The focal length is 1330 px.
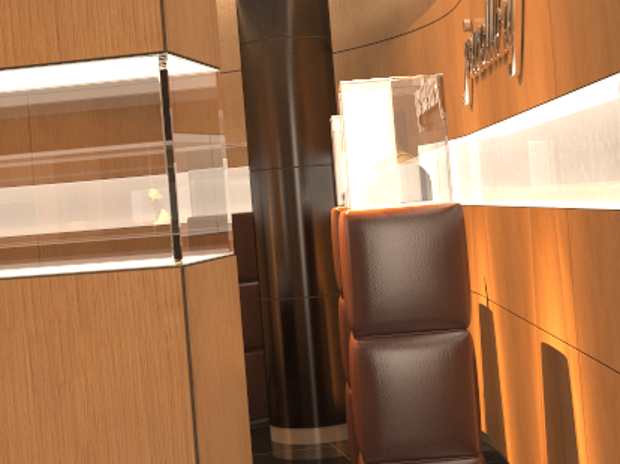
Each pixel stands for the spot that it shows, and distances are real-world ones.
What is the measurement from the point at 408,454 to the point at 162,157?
288cm

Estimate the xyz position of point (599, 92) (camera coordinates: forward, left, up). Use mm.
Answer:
(4138, -904, 437)

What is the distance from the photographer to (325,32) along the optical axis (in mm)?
8628

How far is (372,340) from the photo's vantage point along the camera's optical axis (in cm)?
512

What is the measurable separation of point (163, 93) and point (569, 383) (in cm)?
298

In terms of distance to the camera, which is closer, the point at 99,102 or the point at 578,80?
the point at 99,102

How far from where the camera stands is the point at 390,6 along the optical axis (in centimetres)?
890

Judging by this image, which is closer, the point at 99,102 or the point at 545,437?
the point at 99,102

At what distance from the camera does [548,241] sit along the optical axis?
5244 millimetres

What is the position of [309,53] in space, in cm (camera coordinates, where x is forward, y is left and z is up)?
(851, 1, 115)

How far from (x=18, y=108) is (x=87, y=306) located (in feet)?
1.33

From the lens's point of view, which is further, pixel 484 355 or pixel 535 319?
pixel 484 355

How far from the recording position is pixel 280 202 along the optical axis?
851 cm

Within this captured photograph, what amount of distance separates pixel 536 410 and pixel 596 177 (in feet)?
6.20

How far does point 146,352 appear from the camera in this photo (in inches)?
99.0

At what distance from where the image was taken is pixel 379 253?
16.7ft

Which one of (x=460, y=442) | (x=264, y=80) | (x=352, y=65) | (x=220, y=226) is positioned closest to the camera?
(x=220, y=226)

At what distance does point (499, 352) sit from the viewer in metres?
7.00

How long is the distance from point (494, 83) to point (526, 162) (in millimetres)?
799

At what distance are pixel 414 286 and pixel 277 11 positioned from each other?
3788 mm

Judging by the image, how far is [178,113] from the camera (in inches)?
100

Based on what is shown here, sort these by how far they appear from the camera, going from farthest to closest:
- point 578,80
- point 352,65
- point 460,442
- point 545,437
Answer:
point 352,65 → point 545,437 → point 460,442 → point 578,80

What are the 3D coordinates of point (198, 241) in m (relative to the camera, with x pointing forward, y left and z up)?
(2.62, 0.22, -0.02)
